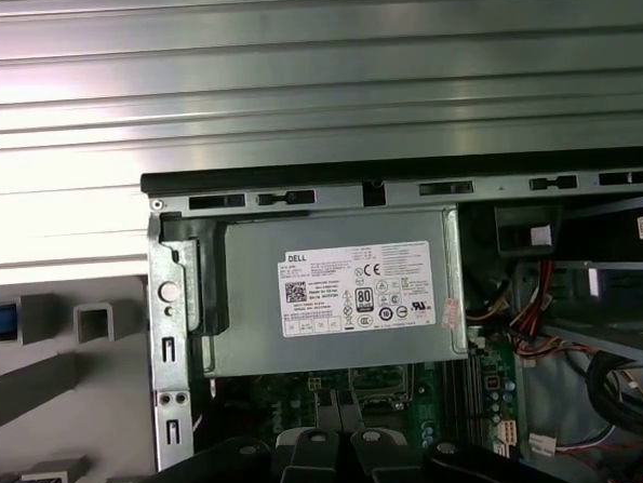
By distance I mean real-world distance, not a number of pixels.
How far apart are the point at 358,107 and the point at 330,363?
249 millimetres

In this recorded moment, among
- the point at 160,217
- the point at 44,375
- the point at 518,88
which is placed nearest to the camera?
the point at 160,217

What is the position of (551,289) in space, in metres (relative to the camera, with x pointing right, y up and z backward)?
(0.198, -0.041, -0.369)

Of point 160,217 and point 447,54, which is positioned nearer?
point 160,217

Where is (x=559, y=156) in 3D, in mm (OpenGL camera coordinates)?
(120, 43, -216)

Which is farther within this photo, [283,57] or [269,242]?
[283,57]

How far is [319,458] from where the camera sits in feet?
0.34

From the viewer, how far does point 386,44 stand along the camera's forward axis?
387 millimetres

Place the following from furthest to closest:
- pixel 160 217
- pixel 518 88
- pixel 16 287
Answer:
pixel 518 88 → pixel 16 287 → pixel 160 217

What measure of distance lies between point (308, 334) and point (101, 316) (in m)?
0.21

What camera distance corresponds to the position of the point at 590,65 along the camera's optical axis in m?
0.40

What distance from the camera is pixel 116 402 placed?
1.168 feet

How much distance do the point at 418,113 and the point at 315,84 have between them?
97mm

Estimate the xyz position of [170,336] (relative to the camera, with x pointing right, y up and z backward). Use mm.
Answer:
(-71, -44, -197)

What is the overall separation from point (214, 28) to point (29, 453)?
0.40 meters

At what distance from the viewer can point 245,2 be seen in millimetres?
383

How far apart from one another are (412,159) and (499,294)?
0.498 feet

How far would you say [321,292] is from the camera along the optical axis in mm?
216

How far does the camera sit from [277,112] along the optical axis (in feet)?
1.25

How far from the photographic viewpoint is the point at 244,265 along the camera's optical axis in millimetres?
214

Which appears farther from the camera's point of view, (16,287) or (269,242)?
(16,287)

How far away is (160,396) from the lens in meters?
0.20

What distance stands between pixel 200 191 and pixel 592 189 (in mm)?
196
